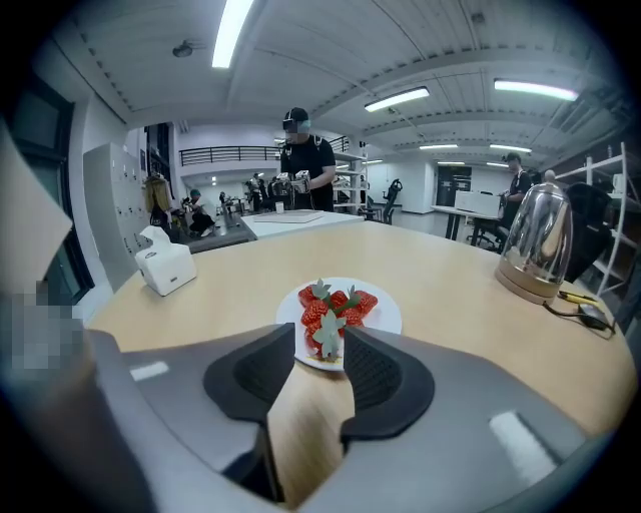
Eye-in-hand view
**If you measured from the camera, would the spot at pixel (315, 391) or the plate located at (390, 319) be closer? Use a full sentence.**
Between the spot at pixel (315, 391) and the plate located at (390, 319), the one more in the foreground is the spot at pixel (315, 391).

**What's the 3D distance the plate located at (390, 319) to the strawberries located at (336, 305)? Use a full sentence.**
The actual distance between the plate located at (390, 319) and the strawberries located at (336, 305) is close to 66 mm.

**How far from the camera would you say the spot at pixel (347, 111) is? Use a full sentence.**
Relative to the camera, the spot at pixel (347, 111) sits at a depth of 2660 mm.

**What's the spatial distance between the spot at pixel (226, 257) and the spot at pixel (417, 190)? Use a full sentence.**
The segment joining the spot at pixel (226, 257) and the spot at pixel (417, 190) has a length of 6114 mm.

